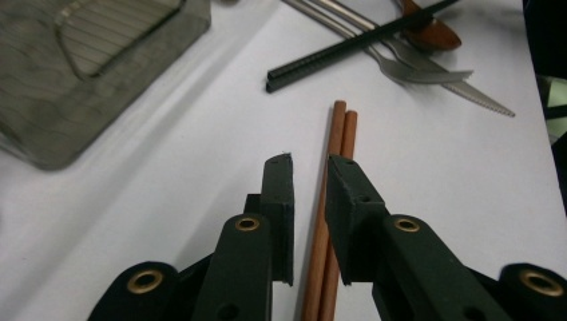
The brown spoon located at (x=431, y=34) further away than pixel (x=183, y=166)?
Yes
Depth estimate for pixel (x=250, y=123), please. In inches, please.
6.9 inches
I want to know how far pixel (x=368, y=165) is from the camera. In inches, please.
6.7 inches
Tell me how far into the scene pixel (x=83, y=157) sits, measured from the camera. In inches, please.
5.7 inches
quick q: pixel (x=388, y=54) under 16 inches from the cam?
Yes
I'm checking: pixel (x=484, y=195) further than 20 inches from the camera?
No
